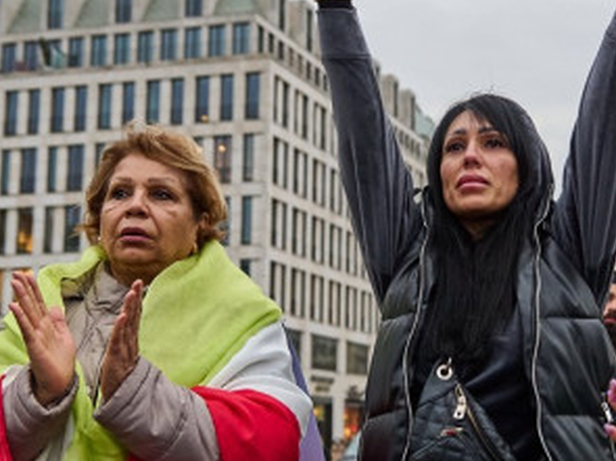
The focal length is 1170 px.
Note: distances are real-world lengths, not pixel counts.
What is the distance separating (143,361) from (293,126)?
6591 centimetres

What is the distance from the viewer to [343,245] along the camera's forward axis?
75267 mm

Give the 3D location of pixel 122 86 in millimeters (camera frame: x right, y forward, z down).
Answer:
(-10262, 69051, -8157)

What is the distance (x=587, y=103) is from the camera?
2784mm

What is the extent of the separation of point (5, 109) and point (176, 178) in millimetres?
70383

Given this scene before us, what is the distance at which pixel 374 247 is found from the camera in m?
2.94

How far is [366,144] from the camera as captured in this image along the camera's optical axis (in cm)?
295

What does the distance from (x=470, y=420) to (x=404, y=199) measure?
2.38 ft

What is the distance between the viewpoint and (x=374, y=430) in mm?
2672

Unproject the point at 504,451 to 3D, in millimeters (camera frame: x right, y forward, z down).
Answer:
(412, 2433, 468)

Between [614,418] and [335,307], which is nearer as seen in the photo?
[614,418]

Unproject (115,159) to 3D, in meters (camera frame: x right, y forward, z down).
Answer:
(-0.48, 3.11, -0.18)

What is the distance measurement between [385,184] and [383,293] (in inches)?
10.8

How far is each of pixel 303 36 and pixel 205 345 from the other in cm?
7072

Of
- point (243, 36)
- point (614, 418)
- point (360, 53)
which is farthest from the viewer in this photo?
point (243, 36)

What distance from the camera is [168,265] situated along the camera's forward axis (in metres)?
2.98

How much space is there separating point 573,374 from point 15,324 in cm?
126

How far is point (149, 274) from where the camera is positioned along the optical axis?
299 centimetres

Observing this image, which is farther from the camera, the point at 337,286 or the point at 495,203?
the point at 337,286

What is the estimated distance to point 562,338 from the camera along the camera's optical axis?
2511 mm

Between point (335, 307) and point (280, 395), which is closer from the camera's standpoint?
point (280, 395)

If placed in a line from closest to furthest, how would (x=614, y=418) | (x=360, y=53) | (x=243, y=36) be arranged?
1. (x=614, y=418)
2. (x=360, y=53)
3. (x=243, y=36)

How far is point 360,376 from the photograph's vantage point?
250 ft
